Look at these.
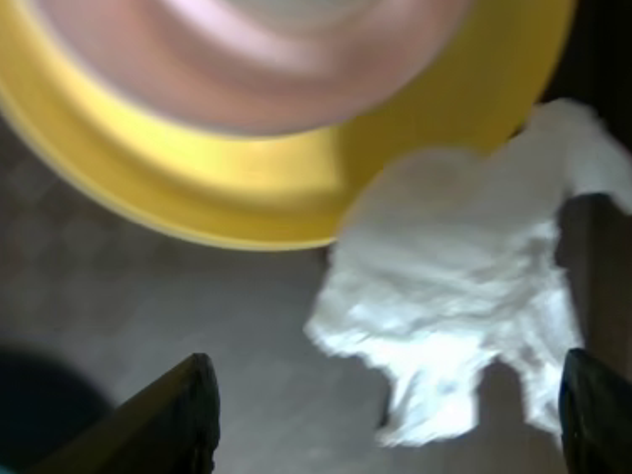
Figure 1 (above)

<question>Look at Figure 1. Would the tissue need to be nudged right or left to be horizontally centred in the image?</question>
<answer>left</answer>
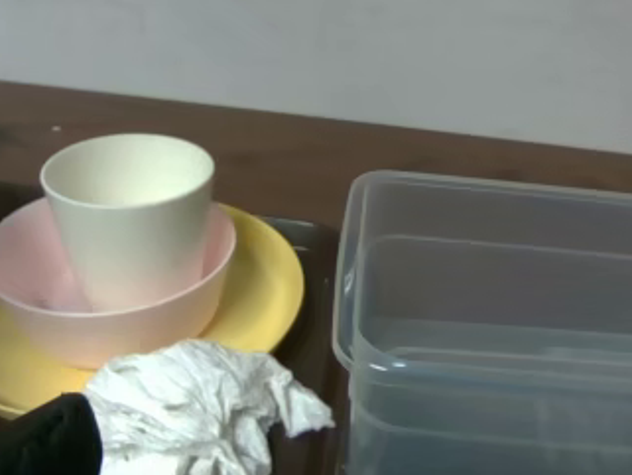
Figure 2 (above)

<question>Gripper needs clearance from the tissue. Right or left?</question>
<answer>right</answer>
